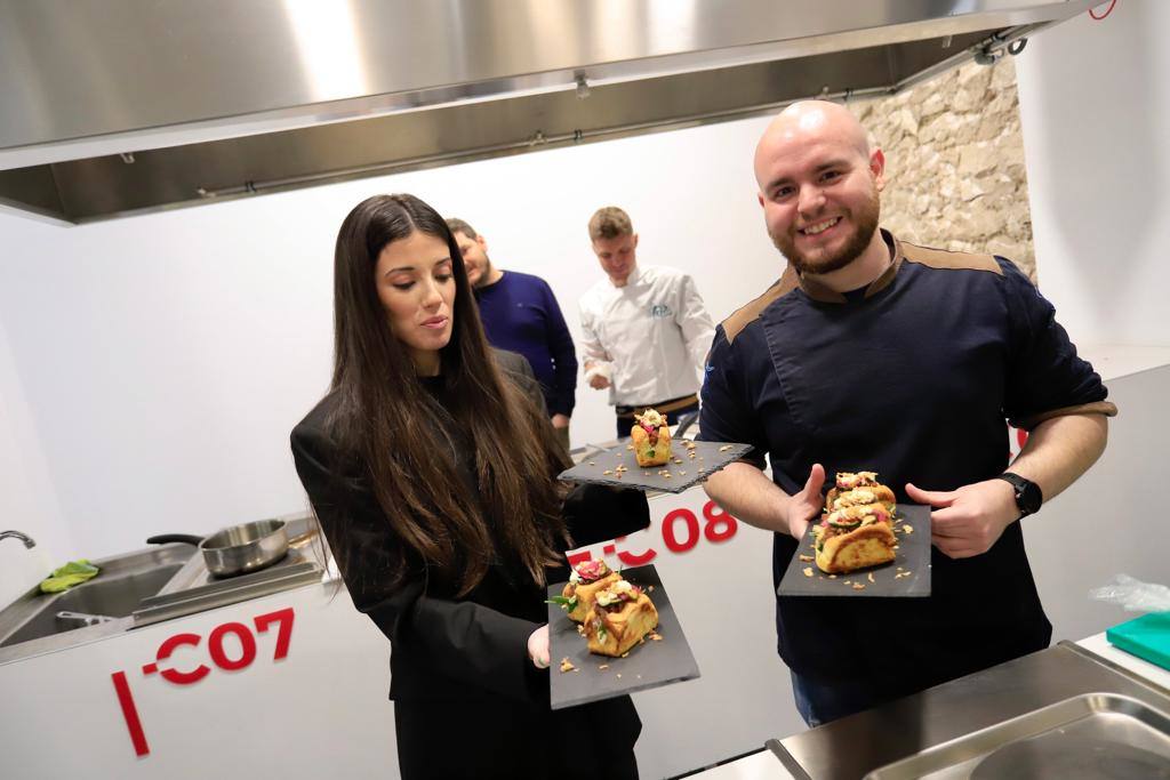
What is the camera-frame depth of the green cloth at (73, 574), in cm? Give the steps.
Opposite edges: (39, 590), (98, 566)
Real size parallel to the image plane: about 24.5 cm
Size in pixels = sqrt((98 - 39)^2 + (590 - 566)^2) = 64 px
Focal length: about 720 px
Depth = focal length * real size / size in pixels = 720 * 24.5 / 64 = 275.6 cm
